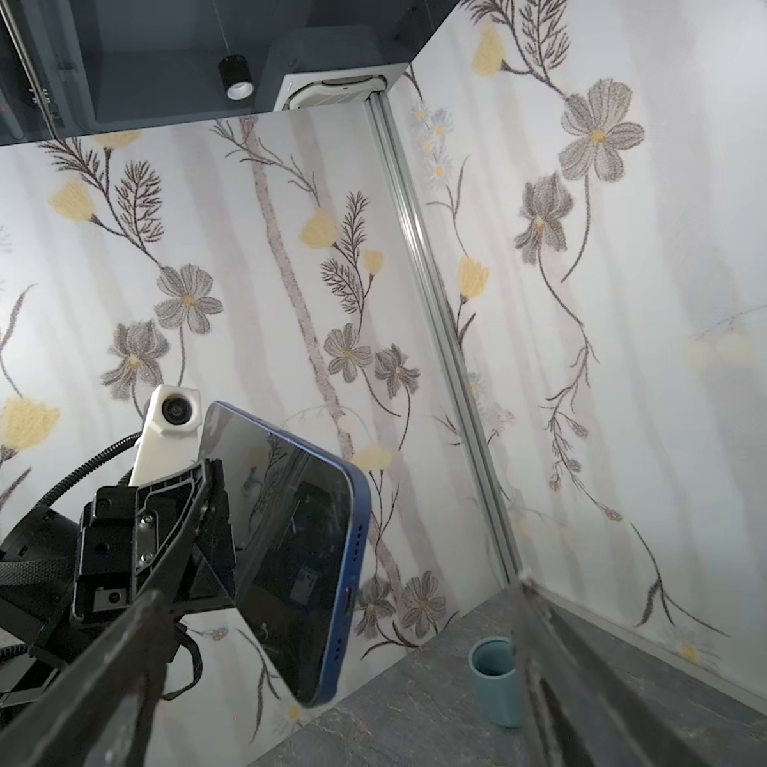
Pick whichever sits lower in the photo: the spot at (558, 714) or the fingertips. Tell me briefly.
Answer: The spot at (558, 714) is lower in the photo.
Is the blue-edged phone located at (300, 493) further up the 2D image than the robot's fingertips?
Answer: Yes.
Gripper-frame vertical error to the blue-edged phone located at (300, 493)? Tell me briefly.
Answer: Shift 2.0 cm down.
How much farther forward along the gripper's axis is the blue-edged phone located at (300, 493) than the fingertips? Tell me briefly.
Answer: 5.8 cm along the approach axis.
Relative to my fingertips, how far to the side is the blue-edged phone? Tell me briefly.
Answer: Estimate: 1.1 cm to the left.
